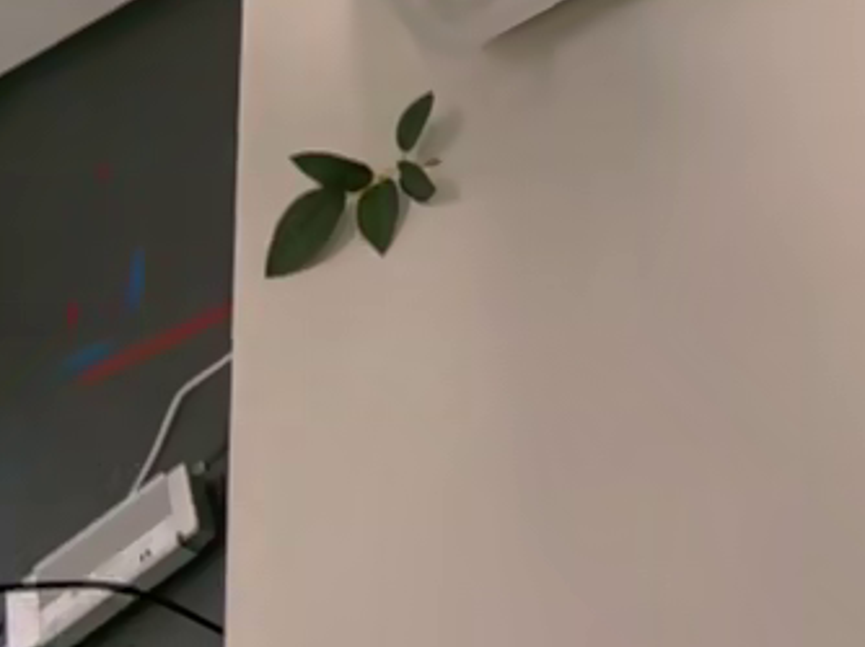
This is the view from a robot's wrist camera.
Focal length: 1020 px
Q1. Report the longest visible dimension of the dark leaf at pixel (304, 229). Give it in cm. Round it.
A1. 6cm

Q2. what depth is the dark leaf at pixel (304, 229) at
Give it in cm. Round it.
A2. 68cm

